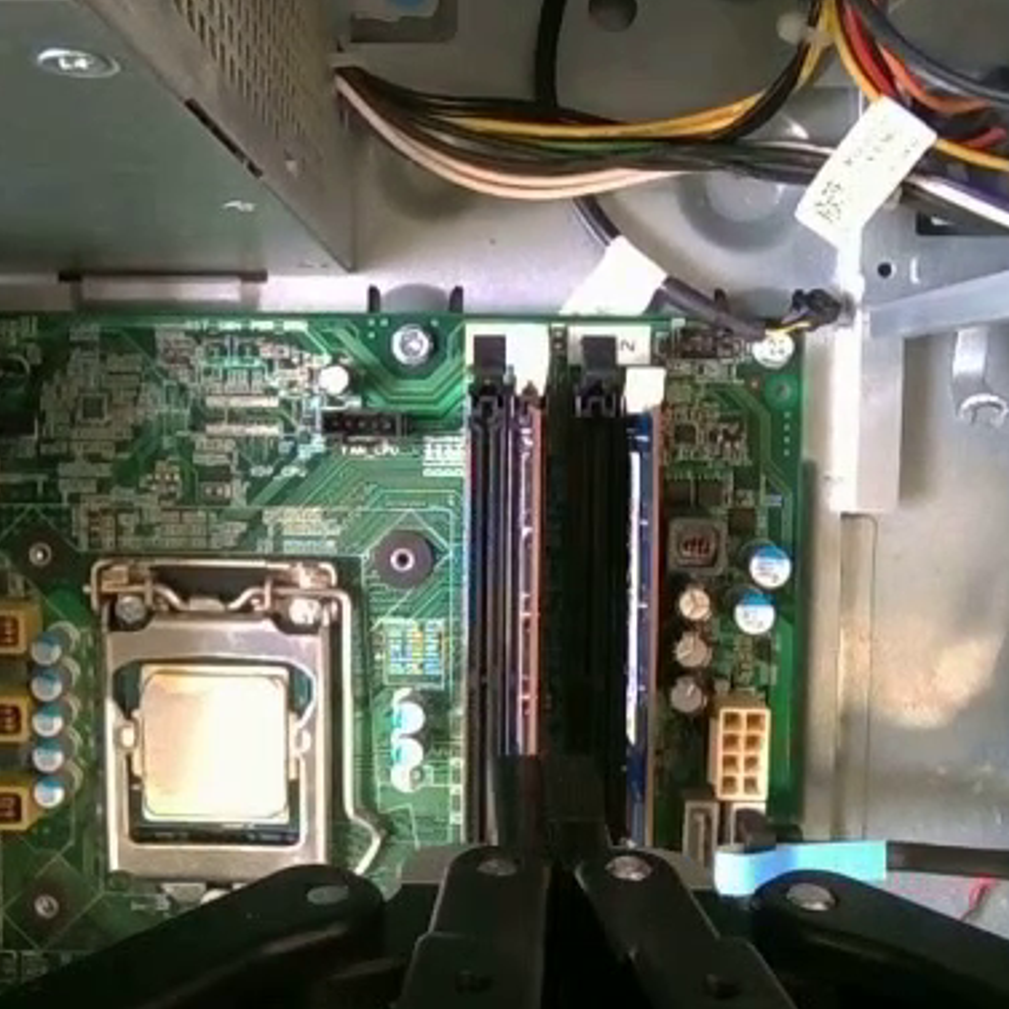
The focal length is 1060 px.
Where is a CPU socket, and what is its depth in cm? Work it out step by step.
Pixel: (226, 654)
Edge pixels: (105, 721), (330, 721)
Apparent size = 330 - 105 = 225 px
True size ≈ 4.6 cm
Depth = focal length * true size / apparent size = 1060 * 4.6 / 225 = 21.7 cm
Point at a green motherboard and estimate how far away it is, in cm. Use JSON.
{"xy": [89, 606], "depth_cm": 21.7}
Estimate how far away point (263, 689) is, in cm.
21.3
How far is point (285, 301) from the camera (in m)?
0.219
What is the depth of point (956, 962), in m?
0.095
